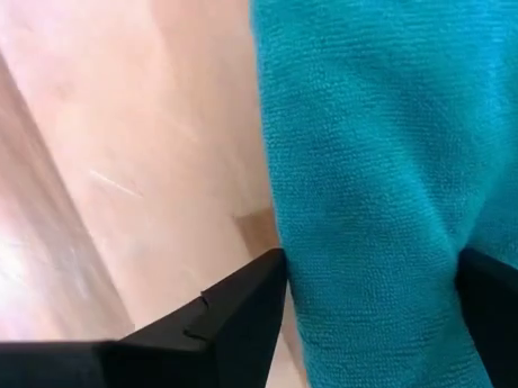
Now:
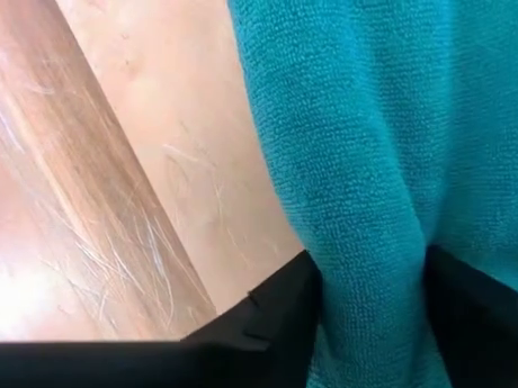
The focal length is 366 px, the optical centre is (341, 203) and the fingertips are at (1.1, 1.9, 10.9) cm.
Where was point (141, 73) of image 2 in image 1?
[71, 100]
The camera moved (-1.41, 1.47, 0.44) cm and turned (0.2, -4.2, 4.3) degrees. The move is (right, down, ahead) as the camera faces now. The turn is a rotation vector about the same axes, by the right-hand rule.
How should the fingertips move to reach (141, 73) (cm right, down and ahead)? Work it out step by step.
Same point in image 1: (71, 100)
Lens distortion: small
Without the rotation = (71, 100) rotated by (-0.2, 4.2, -4.3) degrees = (104, 125)
Disparity in y = 125 - 73 = 52 px
Pixels from centre = 125 - 203 = -78 px
Depth = (focal length × move down - pixels from centre × move ahead) / disparity = (366 × 1.47 - (-78) × 0.44) / 52 = (538.02 - (-34.32)) / 52 = 572.34 / 52 = 11.0 cm
Right of the camera = (x - centre x) × depth / focal length = (141 - 341) × 11.0 / 366 = -6.0 cm
Down from the camera = (y - centre y) × depth / focal length = (73 - 203) × 11.0 / 366 = -3.9 cm
Offset = (right, down, depth) - fingertips = (-6.0, -3.9, 11.0) - (1.1, 1.9, 10.9) = (-7.1, -5.8, 0.1) cm
Between the fingers? no
